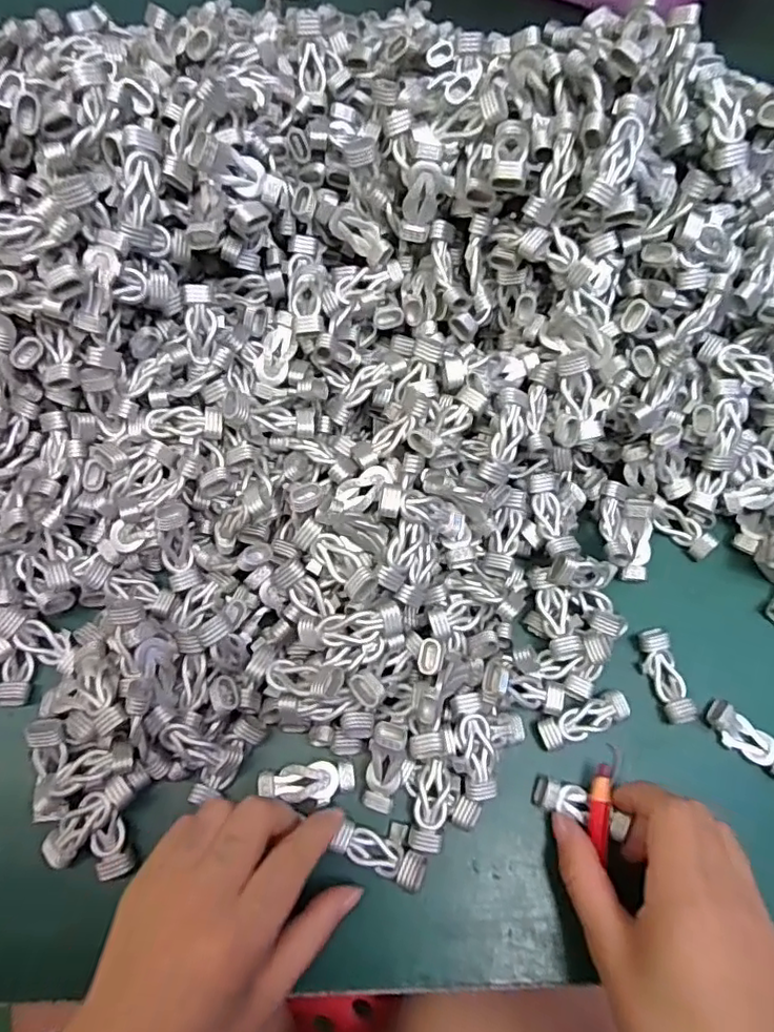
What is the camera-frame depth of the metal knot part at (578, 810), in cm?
28.3
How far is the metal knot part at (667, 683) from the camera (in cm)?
30.6
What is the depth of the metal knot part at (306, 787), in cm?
28.1
